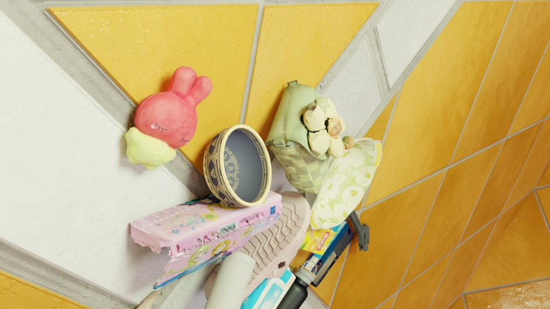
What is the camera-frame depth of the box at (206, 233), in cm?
77.0
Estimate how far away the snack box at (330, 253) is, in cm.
118.9
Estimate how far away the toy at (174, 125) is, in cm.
63.8
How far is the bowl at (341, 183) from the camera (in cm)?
101.1
